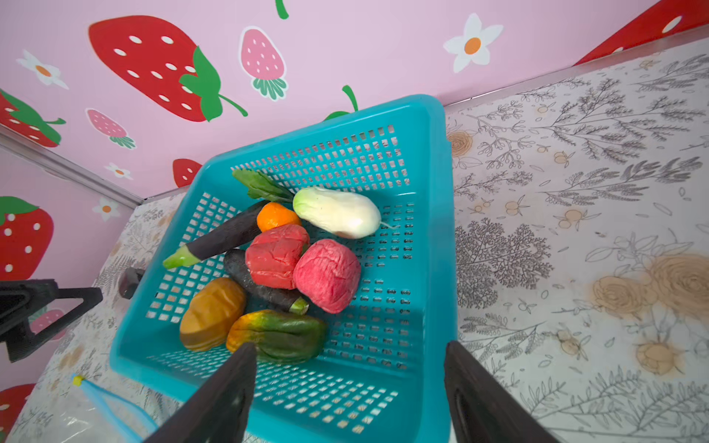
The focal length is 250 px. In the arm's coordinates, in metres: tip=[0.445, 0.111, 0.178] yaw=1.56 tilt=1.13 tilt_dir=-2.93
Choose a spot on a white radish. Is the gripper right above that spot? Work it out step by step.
White radish: pixel (337, 210)
Spot straight below the gripper: (430, 381)
Gap right in the image ≈ -0.067 m
Gap up in the image ≈ 0.157 m
Image right, in the arm's axes = (cos(yaw), sin(yaw)) = (cos(1.56), sin(1.56)) = (0.011, 1.000)
Image up, in the arm's axes = (-sin(yaw), cos(yaw)) = (-1.000, 0.011)
Move = gap right * image right + gap up * image up = -0.067 * (0.011, 1.000) + 0.157 * (-1.000, 0.011) = (-0.158, -0.065) m
Goal = tip + move = (0.445, 0.111) + (-0.158, -0.065) = (0.287, 0.046) m
Distance to move = sqrt((-0.158)^2 + (-0.065)^2) = 0.171 m
Lined up (within 0.02 m)? 0.171 >= 0.02, so no
